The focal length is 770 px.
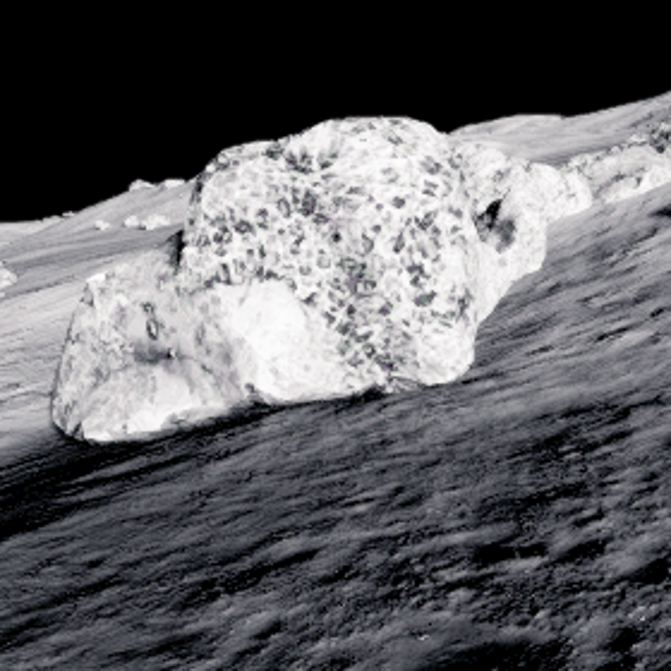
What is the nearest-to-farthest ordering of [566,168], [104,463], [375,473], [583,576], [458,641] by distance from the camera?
[458,641] → [583,576] → [375,473] → [104,463] → [566,168]

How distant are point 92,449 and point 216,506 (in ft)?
38.7

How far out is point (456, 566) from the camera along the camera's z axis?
33.7 ft

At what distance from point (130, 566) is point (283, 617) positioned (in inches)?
160

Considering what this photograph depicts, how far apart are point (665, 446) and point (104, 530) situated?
33.7 ft

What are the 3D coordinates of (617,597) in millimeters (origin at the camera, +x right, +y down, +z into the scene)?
(3074, 2783, 8648)

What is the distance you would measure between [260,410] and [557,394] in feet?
29.7

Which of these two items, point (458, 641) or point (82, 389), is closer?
point (458, 641)

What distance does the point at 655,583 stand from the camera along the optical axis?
8742mm

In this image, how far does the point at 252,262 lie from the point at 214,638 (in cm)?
1088

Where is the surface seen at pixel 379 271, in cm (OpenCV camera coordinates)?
(112, -163, 1876)

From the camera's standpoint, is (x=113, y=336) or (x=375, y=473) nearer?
(x=375, y=473)

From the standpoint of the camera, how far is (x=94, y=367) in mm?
23573

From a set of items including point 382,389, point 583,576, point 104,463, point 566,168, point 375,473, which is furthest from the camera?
point 566,168

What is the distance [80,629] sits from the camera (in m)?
11.2

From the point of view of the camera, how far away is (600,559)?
31.3 feet

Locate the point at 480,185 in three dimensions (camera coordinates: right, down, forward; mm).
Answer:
(7401, -7682, 37864)

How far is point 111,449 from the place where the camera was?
2426 centimetres

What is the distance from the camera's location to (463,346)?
19430mm

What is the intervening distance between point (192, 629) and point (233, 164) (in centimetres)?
1236

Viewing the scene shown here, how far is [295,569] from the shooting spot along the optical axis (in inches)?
449

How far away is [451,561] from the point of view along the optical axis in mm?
10449

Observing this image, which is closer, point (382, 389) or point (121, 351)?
point (382, 389)
